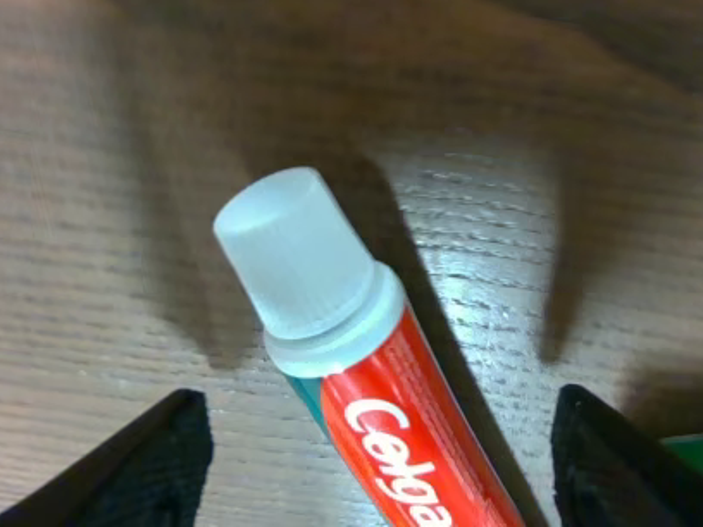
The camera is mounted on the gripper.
> How far from the camera would you say the white cap is? Tell me briefly.
7.4 centimeters, roughly.
> The white cap width? Answer in a sentence.
It measures about 1.7 centimeters.
> Find the real distance, not the image one, between the white cap near (295,248) and the labelled bottle near (348,348). Tell me briefly.
1.6 centimeters
